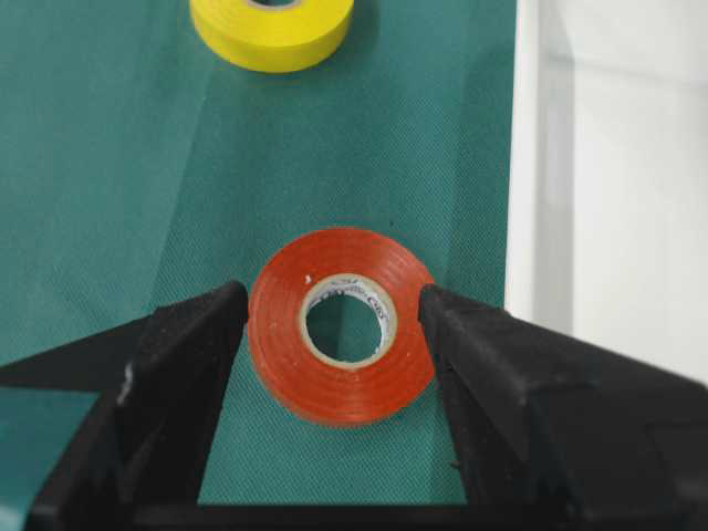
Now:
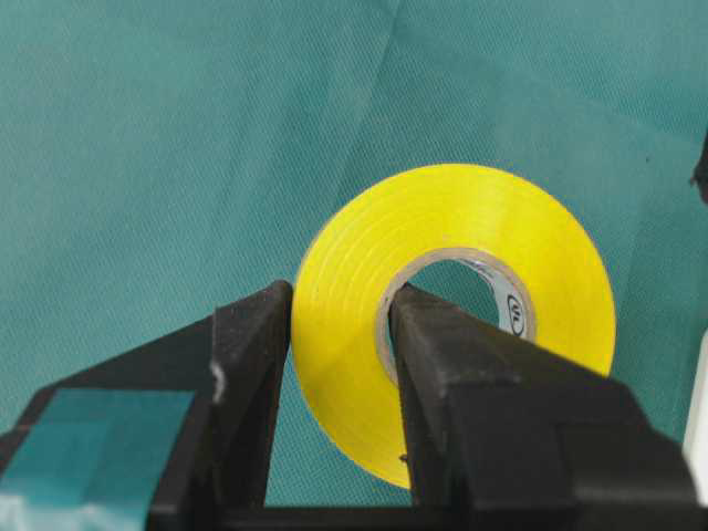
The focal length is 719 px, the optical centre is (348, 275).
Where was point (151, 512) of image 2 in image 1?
on the gripper
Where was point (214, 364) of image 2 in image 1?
on the gripper
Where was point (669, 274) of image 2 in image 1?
[508, 22]
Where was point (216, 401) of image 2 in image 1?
on the gripper
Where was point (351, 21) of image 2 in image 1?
out of view
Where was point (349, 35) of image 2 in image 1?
out of view
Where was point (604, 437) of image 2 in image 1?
on the gripper
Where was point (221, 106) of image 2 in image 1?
out of view
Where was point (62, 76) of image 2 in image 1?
out of view
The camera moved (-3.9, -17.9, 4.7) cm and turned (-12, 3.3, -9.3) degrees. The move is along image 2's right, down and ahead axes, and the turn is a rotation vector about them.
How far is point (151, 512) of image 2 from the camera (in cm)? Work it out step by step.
Match in image 1: it moves with the camera, so can't triangulate
Depth: about 7.8 cm
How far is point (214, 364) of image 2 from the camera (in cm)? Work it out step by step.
Match in image 1: it moves with the camera, so can't triangulate
Depth: about 9.8 cm
